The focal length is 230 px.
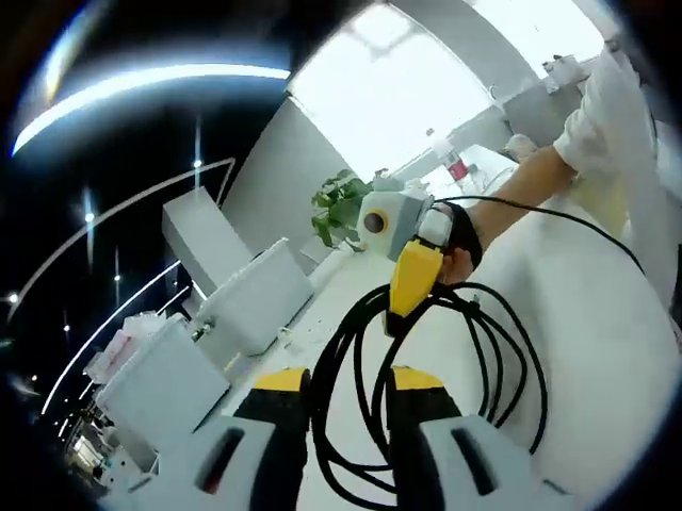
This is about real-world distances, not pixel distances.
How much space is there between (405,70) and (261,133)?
2.27m

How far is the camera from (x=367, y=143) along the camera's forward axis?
2.33m

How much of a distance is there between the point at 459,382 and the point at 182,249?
3.28 metres

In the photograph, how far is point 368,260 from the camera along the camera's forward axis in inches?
29.51

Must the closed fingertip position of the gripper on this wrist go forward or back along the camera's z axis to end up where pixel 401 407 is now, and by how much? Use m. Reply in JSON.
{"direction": "back", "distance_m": 0.057}

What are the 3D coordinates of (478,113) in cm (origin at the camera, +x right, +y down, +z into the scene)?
(131.5, -146.6, 161.4)

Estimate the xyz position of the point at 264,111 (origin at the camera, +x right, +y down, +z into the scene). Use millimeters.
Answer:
(-1194, -2111, 2533)

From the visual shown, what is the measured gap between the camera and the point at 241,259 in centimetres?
280.0

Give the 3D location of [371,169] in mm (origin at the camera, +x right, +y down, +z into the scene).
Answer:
(271, -1050, 2489)

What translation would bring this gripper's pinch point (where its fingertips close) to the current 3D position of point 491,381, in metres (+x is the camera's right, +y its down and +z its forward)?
(0.129, 0.058, 0.021)

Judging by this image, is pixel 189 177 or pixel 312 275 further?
pixel 189 177

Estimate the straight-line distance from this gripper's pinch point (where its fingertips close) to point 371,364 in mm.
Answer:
192

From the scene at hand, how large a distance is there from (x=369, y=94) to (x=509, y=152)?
167.3 cm

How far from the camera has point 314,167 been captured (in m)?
2.74

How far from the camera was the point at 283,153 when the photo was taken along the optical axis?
2.82 meters

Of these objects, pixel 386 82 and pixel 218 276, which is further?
pixel 218 276

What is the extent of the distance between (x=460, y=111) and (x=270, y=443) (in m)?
2.56

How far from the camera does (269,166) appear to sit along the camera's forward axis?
9.971 ft

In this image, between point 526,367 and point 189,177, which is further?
point 189,177

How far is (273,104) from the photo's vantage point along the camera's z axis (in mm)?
2512

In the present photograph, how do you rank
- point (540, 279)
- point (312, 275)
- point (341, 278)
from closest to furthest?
1. point (540, 279)
2. point (341, 278)
3. point (312, 275)

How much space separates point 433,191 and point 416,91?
1670mm

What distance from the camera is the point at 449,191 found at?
2.561 feet

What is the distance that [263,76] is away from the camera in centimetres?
163.2

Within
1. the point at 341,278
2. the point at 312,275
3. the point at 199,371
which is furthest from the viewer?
the point at 312,275

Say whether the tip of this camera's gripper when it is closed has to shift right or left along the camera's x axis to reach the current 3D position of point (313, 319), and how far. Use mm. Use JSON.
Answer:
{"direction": "left", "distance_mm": 93}

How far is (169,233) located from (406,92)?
11.576 ft
